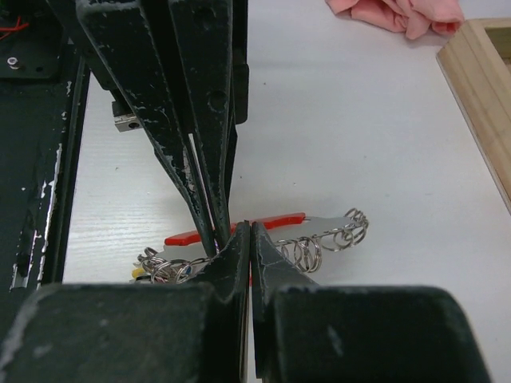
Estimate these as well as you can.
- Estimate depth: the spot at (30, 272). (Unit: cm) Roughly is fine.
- It's about 23 centimetres away.
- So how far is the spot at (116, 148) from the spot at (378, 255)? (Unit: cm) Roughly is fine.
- Somewhere around 25 centimetres.
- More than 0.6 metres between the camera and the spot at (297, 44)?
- no
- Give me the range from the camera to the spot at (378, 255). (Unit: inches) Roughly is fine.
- Roughly 11 inches from the viewpoint.
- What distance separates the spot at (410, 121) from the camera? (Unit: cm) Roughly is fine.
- The camera is 33 centimetres from the spot at (410, 121).
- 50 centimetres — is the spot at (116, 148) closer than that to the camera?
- yes
